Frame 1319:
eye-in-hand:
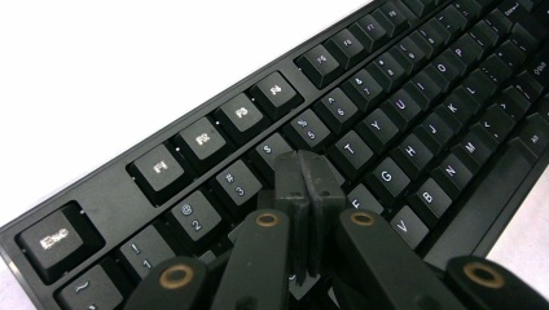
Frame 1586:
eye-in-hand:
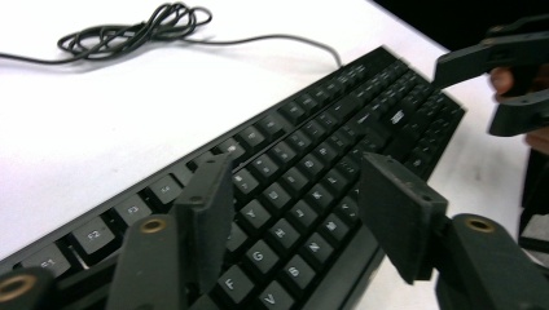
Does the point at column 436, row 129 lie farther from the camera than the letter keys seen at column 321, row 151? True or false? True
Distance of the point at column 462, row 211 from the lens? 9.5 in
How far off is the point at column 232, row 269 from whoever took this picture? 5.4 in
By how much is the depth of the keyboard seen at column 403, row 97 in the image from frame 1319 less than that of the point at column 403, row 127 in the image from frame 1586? 4.9 in
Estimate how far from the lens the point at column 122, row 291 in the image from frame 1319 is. 3.4 in
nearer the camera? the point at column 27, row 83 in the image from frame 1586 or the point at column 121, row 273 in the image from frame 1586 The point at column 121, row 273 in the image from frame 1586
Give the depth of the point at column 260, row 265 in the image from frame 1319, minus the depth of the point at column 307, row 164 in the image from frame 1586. -5.3 in
